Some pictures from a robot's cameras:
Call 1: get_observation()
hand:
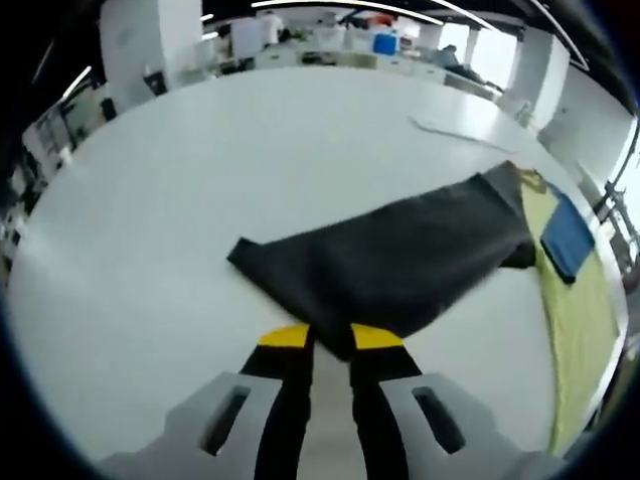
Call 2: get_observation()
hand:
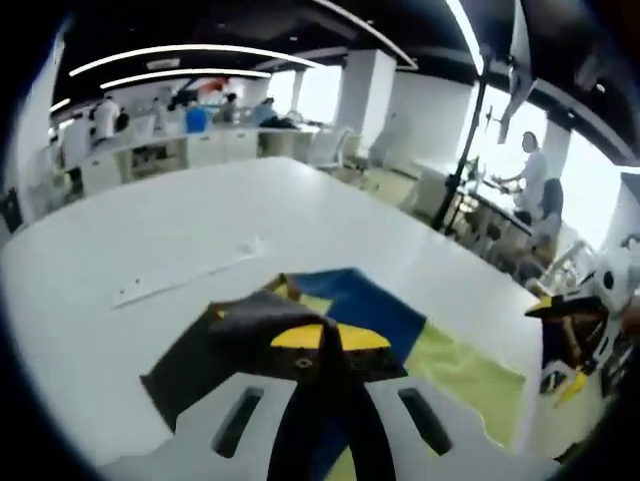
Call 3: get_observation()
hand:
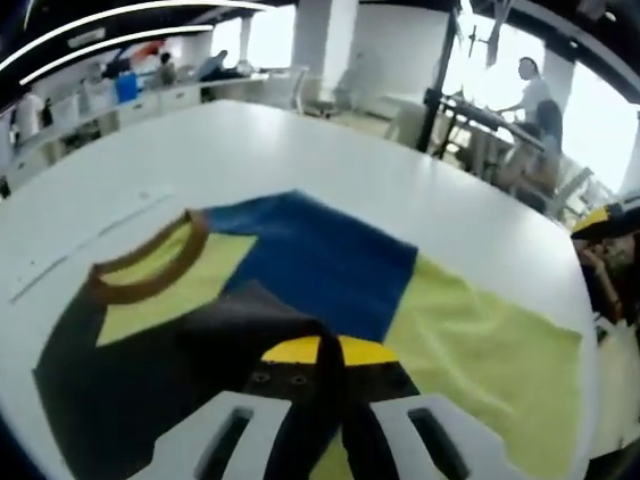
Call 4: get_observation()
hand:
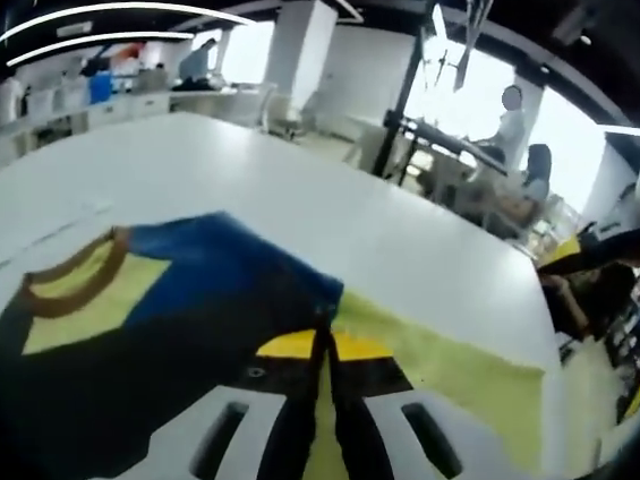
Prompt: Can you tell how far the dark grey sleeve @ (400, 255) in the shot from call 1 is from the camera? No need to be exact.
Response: 6 inches

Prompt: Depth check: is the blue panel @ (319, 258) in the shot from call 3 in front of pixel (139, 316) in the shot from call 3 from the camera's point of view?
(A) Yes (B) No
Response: (B) No

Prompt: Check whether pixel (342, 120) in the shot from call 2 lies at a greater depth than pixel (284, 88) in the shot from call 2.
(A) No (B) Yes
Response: (A) No

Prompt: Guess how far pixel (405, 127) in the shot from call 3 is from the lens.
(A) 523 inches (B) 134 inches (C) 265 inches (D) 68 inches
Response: (D) 68 inches

